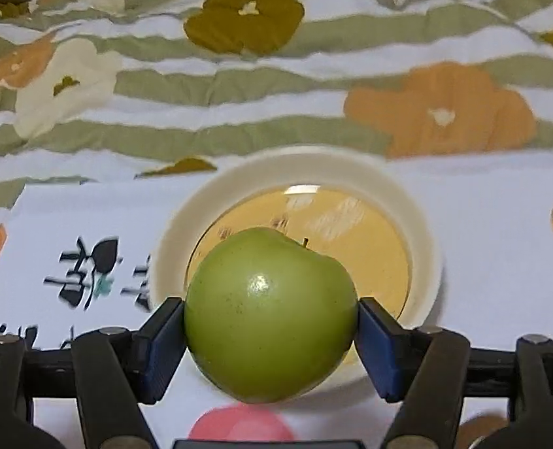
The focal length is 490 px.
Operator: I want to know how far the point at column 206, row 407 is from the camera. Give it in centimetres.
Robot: 30.5 centimetres
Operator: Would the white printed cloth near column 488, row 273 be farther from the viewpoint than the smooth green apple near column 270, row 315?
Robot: Yes
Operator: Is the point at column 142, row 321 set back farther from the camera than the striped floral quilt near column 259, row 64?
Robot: No
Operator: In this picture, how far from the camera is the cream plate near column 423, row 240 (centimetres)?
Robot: 32.8 centimetres
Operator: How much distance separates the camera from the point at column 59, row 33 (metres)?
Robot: 1.023 metres
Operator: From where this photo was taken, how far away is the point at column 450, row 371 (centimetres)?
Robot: 8.2 centimetres
